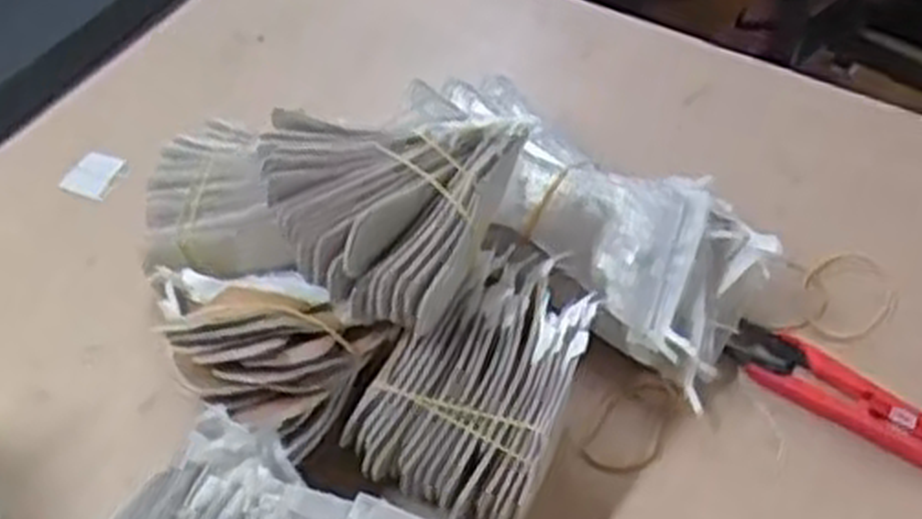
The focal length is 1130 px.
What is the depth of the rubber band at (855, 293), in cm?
54.9
